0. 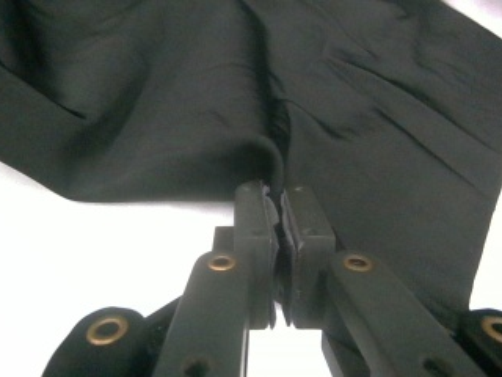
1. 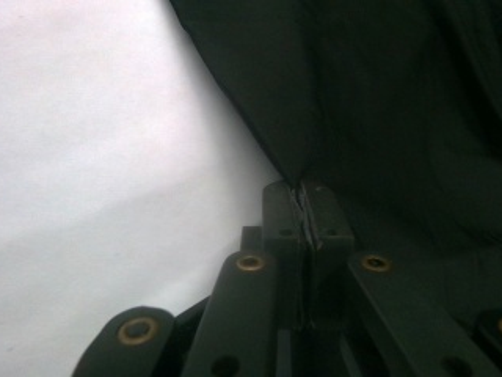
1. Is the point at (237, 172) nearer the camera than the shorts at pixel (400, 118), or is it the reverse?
The nearer one is the point at (237, 172).
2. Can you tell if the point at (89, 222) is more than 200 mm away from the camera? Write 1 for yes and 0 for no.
0
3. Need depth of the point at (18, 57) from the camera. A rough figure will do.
That's 119 mm.
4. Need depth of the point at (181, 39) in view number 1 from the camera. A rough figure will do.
Its depth is about 140 mm.
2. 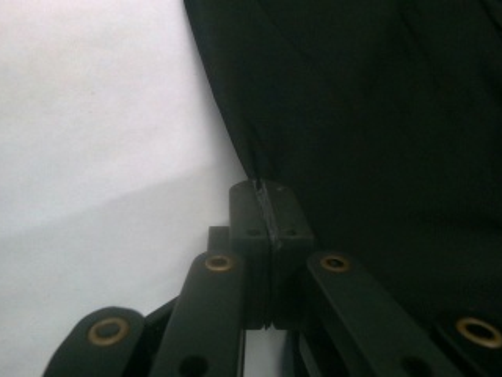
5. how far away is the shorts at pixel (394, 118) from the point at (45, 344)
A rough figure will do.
Looks like 157 mm.
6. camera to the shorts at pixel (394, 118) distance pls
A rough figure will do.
156 mm from the camera.
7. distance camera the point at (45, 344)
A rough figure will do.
Estimated at 92 mm.
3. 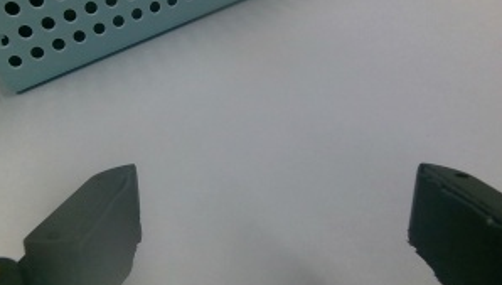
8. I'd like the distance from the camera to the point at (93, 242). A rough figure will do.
The depth is 67 mm.
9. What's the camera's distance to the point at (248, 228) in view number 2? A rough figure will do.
The depth is 82 mm.
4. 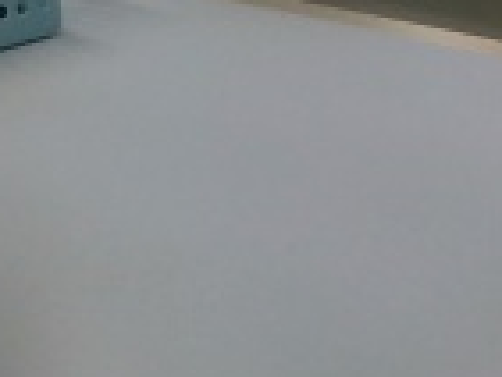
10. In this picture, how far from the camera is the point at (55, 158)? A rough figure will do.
It's roughly 352 mm from the lens.
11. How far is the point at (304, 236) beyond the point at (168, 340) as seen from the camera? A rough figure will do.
Roughly 52 mm farther from the camera.
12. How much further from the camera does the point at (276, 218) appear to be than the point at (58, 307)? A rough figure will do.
Something like 48 mm.
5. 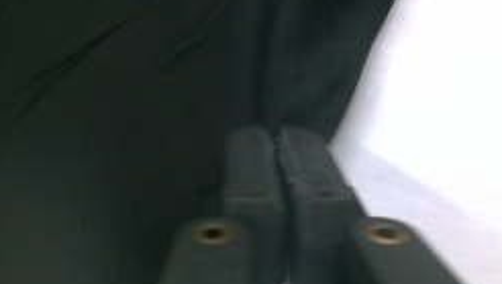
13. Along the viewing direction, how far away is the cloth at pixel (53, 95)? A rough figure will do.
175 mm.
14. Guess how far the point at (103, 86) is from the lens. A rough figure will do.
It's about 176 mm away.
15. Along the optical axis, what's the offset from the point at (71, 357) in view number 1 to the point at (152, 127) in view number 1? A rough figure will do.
30 mm farther.
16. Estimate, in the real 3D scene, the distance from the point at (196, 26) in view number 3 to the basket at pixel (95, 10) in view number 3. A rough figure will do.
Best guess: 79 mm.
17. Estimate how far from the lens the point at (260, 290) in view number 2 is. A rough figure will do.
I'd estimate 80 mm.
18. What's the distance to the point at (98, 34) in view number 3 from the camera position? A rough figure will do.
Approximately 266 mm.
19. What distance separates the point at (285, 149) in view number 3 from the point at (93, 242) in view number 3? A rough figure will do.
143 mm or so.
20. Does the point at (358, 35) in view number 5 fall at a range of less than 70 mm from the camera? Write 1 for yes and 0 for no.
0
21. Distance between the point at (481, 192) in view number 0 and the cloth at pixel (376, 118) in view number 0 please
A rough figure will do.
Roughly 72 mm.
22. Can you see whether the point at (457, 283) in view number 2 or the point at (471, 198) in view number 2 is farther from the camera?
I'd go with the point at (471, 198) in view number 2.
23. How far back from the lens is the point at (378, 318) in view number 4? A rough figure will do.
The camera is 245 mm from the point at (378, 318) in view number 4.
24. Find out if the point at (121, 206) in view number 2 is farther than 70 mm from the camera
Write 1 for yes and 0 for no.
1
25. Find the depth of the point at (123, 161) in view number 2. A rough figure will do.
Approximately 118 mm.
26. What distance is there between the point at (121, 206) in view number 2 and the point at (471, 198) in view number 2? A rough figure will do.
Close to 139 mm.
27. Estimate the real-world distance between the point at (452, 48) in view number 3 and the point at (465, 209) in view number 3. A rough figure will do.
About 211 mm, straight-line.
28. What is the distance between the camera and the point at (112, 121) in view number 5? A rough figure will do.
Maybe 173 mm.
